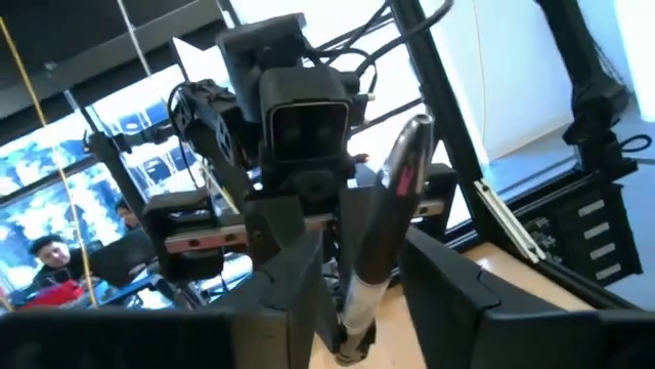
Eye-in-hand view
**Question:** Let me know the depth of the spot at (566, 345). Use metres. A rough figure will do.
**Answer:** around 0.04 m

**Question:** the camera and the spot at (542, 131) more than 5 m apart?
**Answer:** no

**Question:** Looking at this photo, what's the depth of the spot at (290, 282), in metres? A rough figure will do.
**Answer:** around 0.07 m

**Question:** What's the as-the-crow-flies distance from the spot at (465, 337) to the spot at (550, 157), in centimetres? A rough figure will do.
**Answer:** around 323 cm

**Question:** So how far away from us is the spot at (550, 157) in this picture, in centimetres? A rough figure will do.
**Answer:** around 273 cm

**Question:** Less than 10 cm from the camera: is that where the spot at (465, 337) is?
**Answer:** yes

